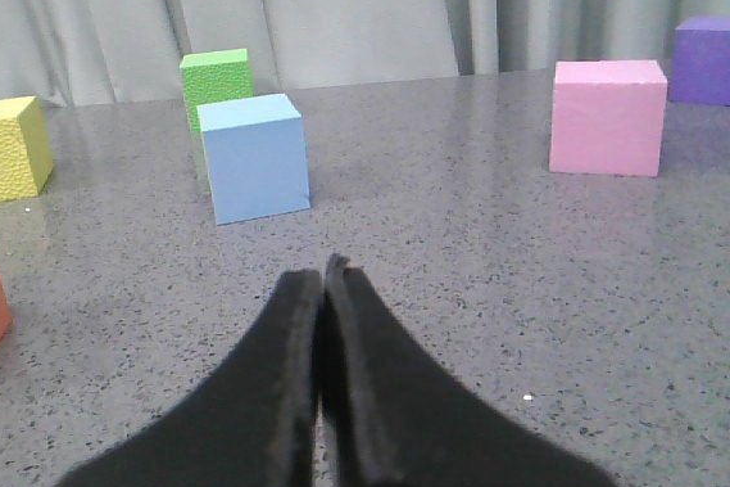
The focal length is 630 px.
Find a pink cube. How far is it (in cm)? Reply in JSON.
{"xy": [608, 102], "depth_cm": 38.5}
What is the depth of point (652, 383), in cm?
22.8
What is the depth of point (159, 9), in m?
0.669
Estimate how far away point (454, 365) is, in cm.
24.7
